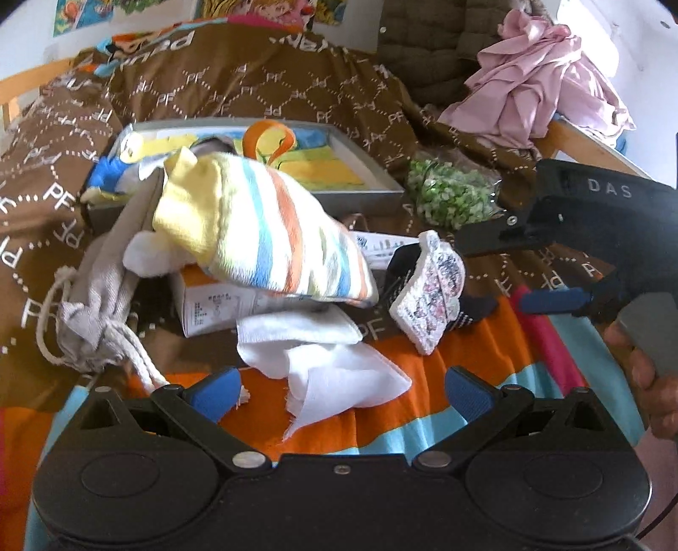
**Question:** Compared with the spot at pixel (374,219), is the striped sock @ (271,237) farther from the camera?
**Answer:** No.

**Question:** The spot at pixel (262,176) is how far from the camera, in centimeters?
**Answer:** 20.7

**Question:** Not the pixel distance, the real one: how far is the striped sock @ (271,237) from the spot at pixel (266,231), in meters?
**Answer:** 0.005

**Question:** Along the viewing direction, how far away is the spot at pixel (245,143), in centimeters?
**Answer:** 28.3

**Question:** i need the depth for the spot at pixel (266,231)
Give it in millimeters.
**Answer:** 171

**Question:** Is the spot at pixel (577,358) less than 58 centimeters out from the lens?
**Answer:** Yes.

